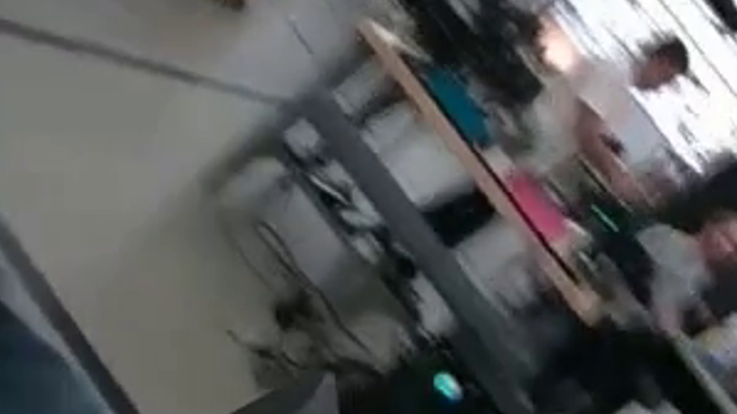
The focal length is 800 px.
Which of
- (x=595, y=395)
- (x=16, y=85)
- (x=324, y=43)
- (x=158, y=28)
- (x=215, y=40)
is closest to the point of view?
(x=16, y=85)

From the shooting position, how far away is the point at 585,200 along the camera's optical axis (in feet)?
9.966

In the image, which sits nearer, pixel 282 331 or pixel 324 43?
pixel 282 331

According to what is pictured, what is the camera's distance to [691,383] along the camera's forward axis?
257.0 centimetres

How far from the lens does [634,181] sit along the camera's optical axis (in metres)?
3.058

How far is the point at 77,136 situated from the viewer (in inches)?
99.05

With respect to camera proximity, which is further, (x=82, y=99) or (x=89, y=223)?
(x=82, y=99)

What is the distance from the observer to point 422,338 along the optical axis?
2582mm

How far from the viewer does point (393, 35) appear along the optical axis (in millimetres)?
2806

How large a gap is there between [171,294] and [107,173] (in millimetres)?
436

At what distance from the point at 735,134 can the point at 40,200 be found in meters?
2.557

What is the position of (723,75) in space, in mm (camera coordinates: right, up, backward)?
(1466, 546, -3165)

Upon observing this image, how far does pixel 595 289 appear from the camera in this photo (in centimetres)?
274.0

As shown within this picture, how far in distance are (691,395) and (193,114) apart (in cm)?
214.6

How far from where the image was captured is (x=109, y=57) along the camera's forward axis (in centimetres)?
303.3

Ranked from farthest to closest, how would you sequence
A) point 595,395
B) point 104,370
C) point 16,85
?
point 595,395 > point 16,85 > point 104,370

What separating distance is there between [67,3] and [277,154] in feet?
2.949

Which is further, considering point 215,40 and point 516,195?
point 215,40

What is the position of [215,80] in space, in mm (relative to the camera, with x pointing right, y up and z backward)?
(-651, 550, -3682)

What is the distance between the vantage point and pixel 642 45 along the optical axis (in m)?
3.327

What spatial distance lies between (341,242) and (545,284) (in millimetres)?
765

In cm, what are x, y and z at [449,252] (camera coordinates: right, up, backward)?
(28.2, -15.6, -267.2)

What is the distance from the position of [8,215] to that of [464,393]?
1.339 metres
